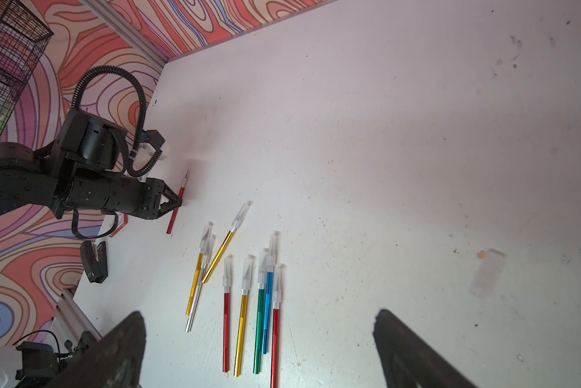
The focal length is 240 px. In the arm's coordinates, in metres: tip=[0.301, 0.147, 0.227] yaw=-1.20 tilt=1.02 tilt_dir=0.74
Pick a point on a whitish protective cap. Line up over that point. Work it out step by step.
Whitish protective cap: at (246, 271)
Spot straight below the gripper: (363, 317)
Offset right in the image ≈ -0.157 m
Offset up in the image ≈ 0.057 m
Image right, in the arm's axes = (cos(yaw), sin(yaw)) = (cos(-1.20), sin(-1.20)) = (0.362, -0.932)
Image up, in the arm's axes = (-sin(yaw), cos(yaw)) = (0.932, 0.362)
Move = offset right · image right + offset up · image up = -0.157 · (0.362, -0.932) + 0.057 · (0.932, 0.362) = (-0.004, 0.167) m
Goal = tip + move = (0.301, 0.147) + (-0.004, 0.167) = (0.297, 0.314) m
Distance to move = √((-0.004)² + 0.167²) = 0.167 m
Already lined up (within 0.02 m)? 0.167 ≥ 0.02, so no
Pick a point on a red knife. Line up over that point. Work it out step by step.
Red knife: at (172, 222)
Spot straight below the gripper: (363, 317)
Offset right in the image ≈ -0.354 m
Offset up in the image ≈ 0.165 m
Image right, in the arm's axes = (cos(yaw), sin(yaw)) = (cos(-1.20), sin(-1.20)) = (0.362, -0.932)
Image up, in the arm's axes = (-sin(yaw), cos(yaw)) = (0.932, 0.362)
Move = offset right · image right + offset up · image up = -0.354 · (0.362, -0.932) + 0.165 · (0.932, 0.362) = (0.026, 0.390) m
Goal = tip + move = (0.301, 0.147) + (0.026, 0.390) = (0.327, 0.537) m
Distance to move = √(0.026² + 0.390²) = 0.391 m
Already lined up (within 0.02 m)? 0.391 ≥ 0.02, so no
